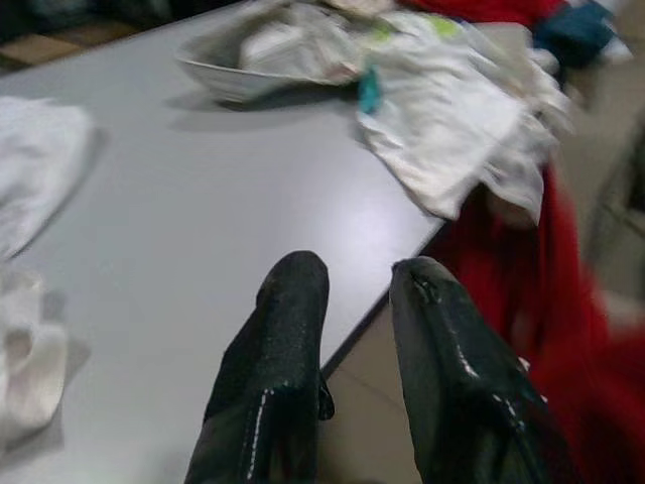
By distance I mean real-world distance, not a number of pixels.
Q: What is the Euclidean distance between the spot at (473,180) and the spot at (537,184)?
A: 7.5 centimetres
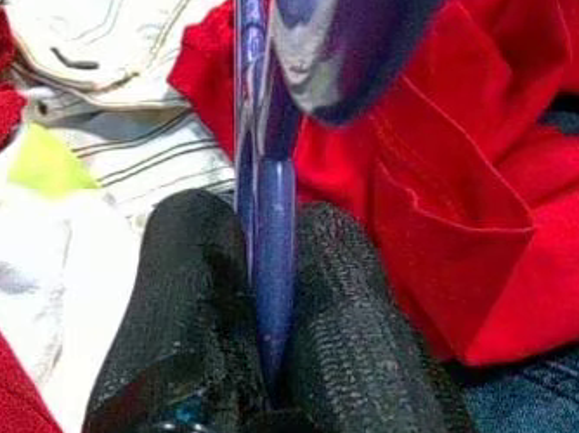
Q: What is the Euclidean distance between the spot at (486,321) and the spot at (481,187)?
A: 3.2 centimetres
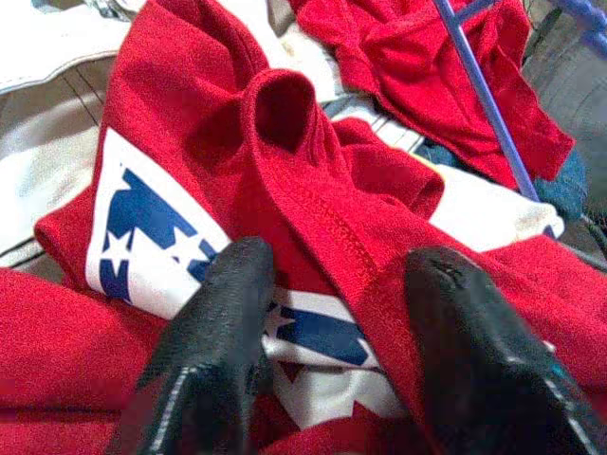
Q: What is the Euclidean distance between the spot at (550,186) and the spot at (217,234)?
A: 31.5 centimetres
